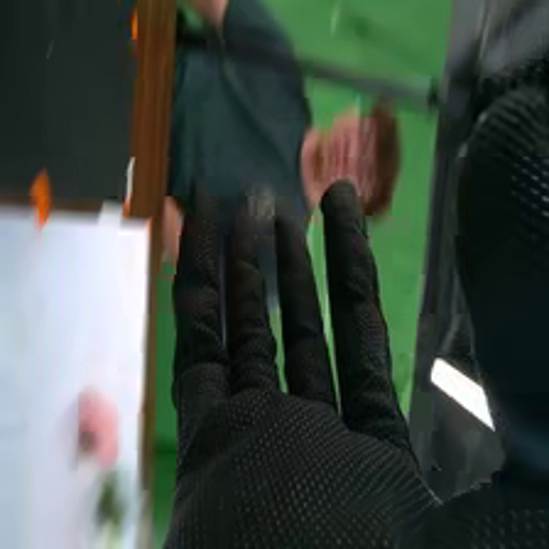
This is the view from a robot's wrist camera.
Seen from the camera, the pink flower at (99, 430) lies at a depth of 25.4 cm.
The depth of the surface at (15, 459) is 18.8 cm.
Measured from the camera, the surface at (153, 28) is 37.0 cm away.
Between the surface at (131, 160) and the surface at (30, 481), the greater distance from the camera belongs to the surface at (131, 160).
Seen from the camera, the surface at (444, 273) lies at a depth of 245.1 cm.
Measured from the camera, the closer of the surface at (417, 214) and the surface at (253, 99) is the surface at (253, 99).
